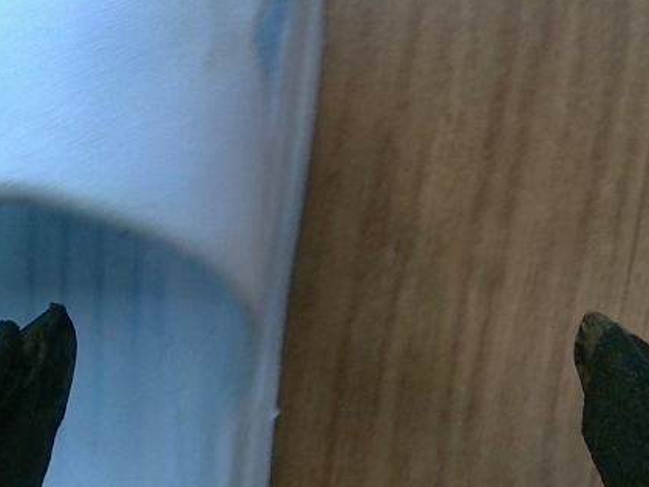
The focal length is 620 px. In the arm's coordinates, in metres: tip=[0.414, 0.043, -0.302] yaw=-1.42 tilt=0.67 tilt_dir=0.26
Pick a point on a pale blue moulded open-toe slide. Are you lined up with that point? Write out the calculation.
Pale blue moulded open-toe slide: pixel (67, 105)
Spot straight below the gripper: (314, 317)
Offset right in the picture ≈ -0.033 m
Offset up in the picture ≈ 0.029 m
Picture right, in the arm's axes = (cos(yaw), sin(yaw)) = (cos(-1.42), sin(-1.42)) = (0.150, -0.989)
Picture up, in the arm's axes = (-sin(yaw), cos(yaw)) = (0.989, 0.150)
Move = offset right × picture right + offset up × picture up = -0.033 × (0.150, -0.989) + 0.029 × (0.989, 0.150) = (0.024, 0.037) m
Goal = tip + move = (0.414, 0.043) + (0.024, 0.037) = (0.438, 0.080) m
Length of the move = √(0.024² + 0.037²) = 0.044 m
Lined up (within 0.02 m)? 0.044 ≥ 0.02, so no
